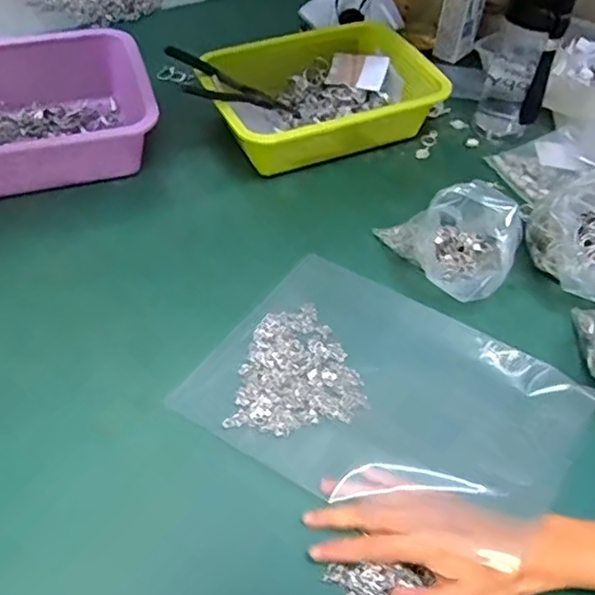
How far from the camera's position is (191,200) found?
0.657 m

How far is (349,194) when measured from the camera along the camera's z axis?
68.3cm

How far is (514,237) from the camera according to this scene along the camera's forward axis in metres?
0.532

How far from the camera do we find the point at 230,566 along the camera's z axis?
40.7 centimetres

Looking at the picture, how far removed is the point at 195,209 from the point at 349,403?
284 millimetres

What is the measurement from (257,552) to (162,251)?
1.039 feet

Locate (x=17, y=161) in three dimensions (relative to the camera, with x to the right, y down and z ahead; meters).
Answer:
(-0.299, -0.144, 0.633)

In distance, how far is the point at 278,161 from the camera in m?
0.710

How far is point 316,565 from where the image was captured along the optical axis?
1.341 feet

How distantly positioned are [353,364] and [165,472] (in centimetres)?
18.6

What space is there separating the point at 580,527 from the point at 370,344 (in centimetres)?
21.9

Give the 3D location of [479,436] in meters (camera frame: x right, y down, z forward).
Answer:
(0.139, 0.107, 0.456)

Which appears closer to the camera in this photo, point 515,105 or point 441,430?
point 441,430

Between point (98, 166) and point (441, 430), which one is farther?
point (98, 166)

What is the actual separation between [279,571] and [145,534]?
0.100 metres

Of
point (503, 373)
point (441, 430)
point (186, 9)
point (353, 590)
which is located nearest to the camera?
point (353, 590)

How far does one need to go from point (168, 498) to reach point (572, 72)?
0.712m

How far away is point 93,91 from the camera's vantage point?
2.536 ft

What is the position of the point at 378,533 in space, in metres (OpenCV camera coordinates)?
(0.056, 0.164, 0.406)

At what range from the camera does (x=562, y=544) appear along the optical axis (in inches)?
15.15

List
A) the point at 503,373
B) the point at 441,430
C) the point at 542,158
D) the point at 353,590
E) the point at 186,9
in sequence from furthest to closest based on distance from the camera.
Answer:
1. the point at 186,9
2. the point at 542,158
3. the point at 503,373
4. the point at 441,430
5. the point at 353,590

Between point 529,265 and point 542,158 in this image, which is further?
point 542,158

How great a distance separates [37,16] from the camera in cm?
90.7
